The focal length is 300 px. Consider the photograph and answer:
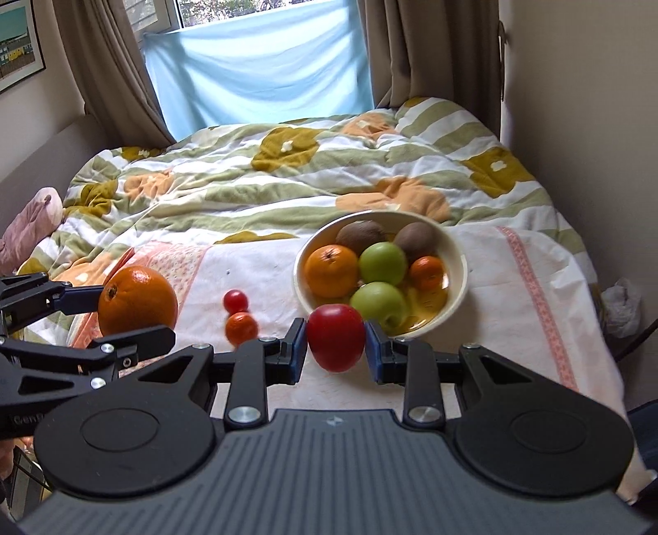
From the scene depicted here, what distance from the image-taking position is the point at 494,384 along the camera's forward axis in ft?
0.208

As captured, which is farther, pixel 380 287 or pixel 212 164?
pixel 212 164

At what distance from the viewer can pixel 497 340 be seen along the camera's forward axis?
28.4cm

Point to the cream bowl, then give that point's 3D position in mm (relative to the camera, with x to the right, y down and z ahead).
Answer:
(459, 264), at (145, 13, 332)

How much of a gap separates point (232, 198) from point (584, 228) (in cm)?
112.8

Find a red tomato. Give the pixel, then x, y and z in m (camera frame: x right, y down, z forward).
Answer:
(337, 342), at (0.002, 0.040, 0.135)

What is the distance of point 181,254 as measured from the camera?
1.515 feet

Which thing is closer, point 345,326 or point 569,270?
point 345,326

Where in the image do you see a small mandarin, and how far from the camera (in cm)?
(242, 328), 31.0 cm

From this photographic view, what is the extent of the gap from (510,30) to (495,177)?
778 mm

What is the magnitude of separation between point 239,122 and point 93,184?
83.1cm

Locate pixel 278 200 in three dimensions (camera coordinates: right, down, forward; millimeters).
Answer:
(-156, -151, 871)

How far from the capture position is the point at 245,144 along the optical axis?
3.653ft

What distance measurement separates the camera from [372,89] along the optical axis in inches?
49.43

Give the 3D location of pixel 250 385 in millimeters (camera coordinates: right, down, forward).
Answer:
(-21, 34, 71)

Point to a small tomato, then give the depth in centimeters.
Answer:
[235,302], 34.7 centimeters

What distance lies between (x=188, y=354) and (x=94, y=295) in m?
0.137

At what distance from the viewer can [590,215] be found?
70.1 centimetres

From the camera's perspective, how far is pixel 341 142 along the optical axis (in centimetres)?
93.1

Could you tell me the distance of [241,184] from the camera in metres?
0.905

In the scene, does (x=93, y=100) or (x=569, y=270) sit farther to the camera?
(x=93, y=100)
